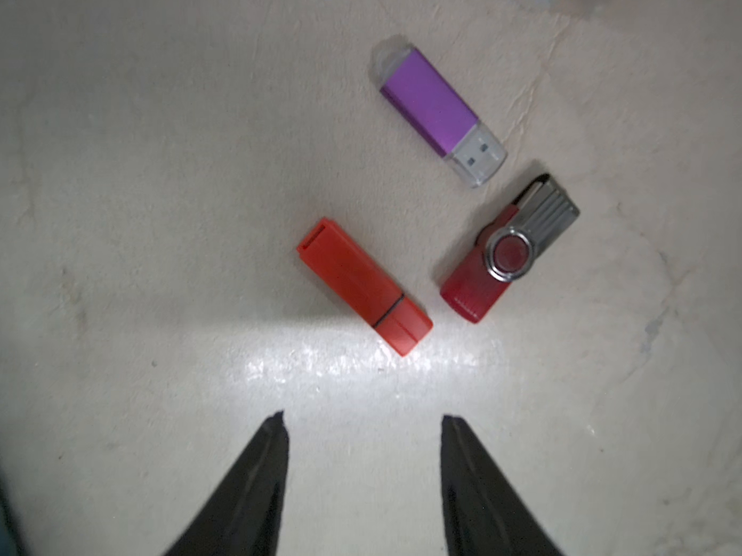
Along its longest axis, the red plastic usb flash drive at pixel (332, 253) measures 5.3 cm.
The red plastic usb flash drive at pixel (332, 253) measures 1.6 cm across.
Seen from the camera, the red plastic usb flash drive at pixel (332, 253) lies at a depth of 12.3 cm.
